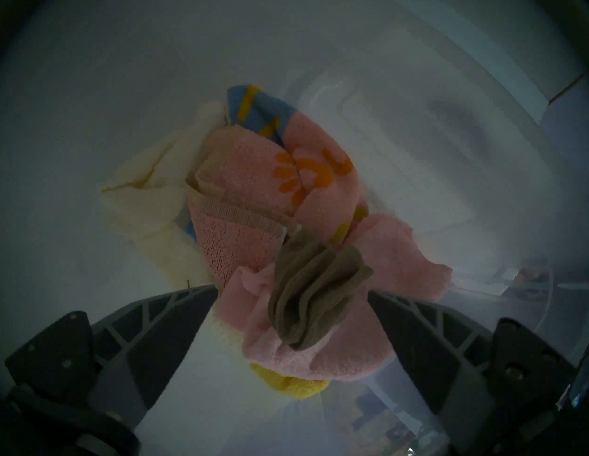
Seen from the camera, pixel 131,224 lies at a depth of 10 inches.
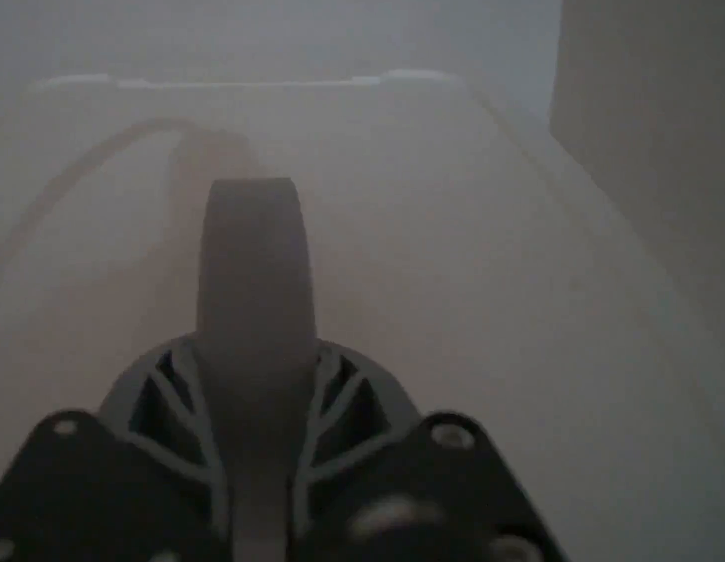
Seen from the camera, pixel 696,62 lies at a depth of 11 inches.
